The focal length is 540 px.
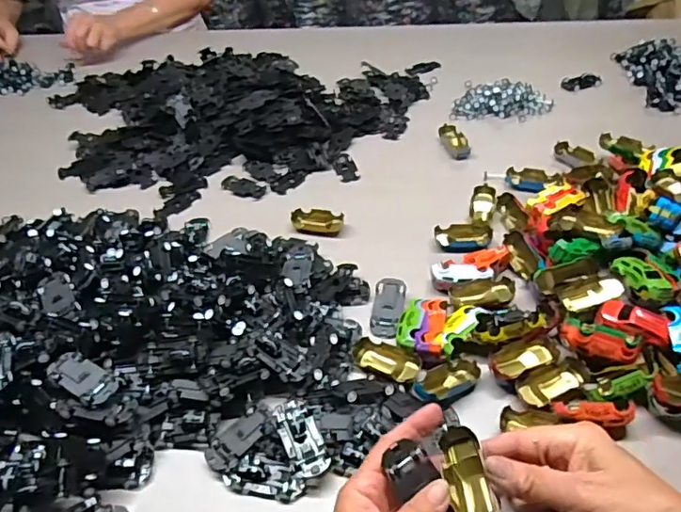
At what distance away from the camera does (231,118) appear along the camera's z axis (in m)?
0.766

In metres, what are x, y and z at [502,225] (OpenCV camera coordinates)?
(0.194, -0.037, 0.640)

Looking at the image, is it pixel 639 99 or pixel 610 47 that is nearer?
pixel 639 99

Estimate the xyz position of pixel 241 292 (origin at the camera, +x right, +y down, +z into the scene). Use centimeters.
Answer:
(-10.0, 3.6, 53.8)

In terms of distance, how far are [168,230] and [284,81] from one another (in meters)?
0.331

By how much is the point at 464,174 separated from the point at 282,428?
0.428 meters

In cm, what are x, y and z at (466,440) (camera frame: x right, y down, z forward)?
(8.5, 12.4, 36.1)

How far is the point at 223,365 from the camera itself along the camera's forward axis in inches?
18.48

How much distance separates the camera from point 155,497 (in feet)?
1.410

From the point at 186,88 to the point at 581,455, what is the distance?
0.744m

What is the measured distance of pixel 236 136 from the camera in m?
0.761

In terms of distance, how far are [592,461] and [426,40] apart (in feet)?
2.893

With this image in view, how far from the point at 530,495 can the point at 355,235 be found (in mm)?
376

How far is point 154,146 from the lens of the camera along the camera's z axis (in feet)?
2.588

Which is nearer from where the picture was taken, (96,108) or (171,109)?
(171,109)

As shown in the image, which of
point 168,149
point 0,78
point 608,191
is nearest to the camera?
point 608,191

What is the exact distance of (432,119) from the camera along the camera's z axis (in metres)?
0.819

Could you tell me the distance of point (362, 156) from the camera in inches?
29.80

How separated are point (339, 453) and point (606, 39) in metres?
0.889

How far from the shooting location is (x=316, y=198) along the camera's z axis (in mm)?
696

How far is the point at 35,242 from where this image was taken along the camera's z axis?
62.6 centimetres

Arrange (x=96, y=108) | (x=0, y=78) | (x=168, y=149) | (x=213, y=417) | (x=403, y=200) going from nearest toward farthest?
1. (x=213, y=417)
2. (x=403, y=200)
3. (x=168, y=149)
4. (x=96, y=108)
5. (x=0, y=78)

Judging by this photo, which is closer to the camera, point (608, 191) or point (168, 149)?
point (608, 191)
